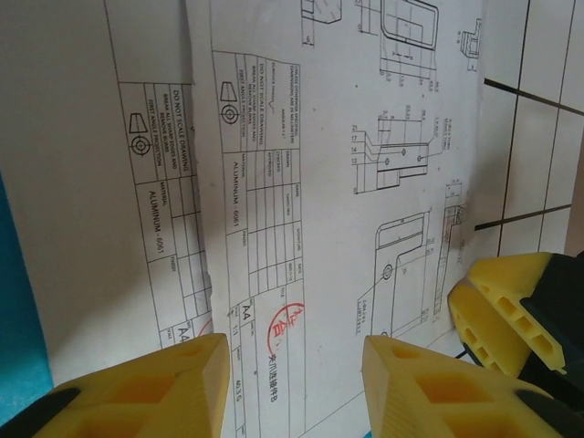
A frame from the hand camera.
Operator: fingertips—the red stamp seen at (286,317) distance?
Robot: About 2.3 inches.
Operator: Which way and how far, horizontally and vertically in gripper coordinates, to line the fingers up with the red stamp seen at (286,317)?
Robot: Left by 0.1 inches and down by 1.2 inches.
